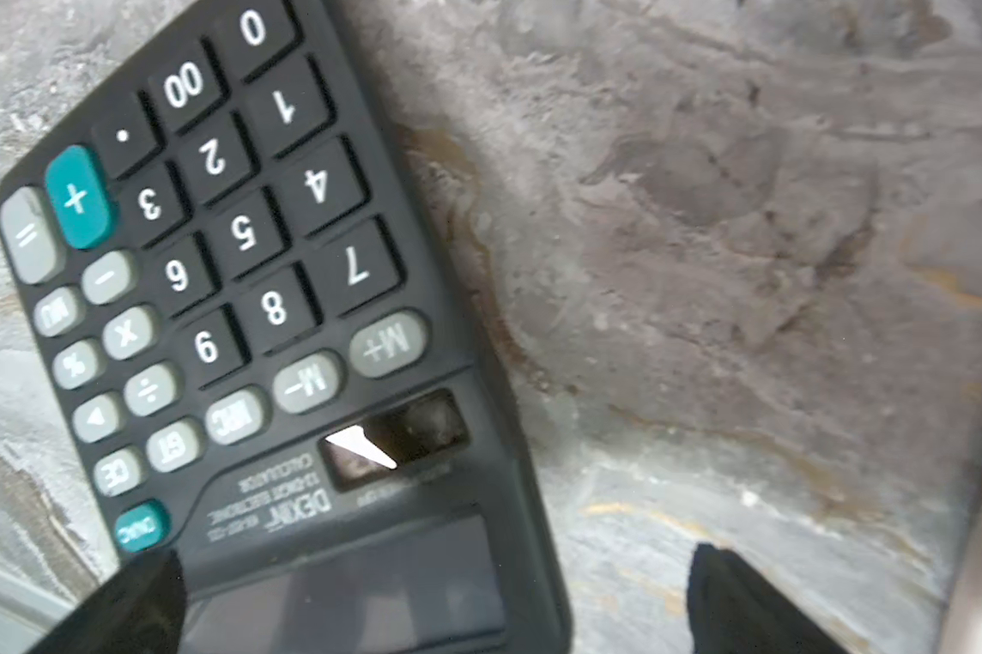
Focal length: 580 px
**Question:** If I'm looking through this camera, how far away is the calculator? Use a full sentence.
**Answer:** In camera coordinates, the calculator has a depth of 5.0 in.

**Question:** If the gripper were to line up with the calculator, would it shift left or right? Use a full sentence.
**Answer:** To center on the calculator, the arm must translate left.

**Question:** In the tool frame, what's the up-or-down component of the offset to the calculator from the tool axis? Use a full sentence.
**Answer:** In the eye-in-hand camera, the up/down gap between the gripper's aim and the calculator is 0.3 in up.

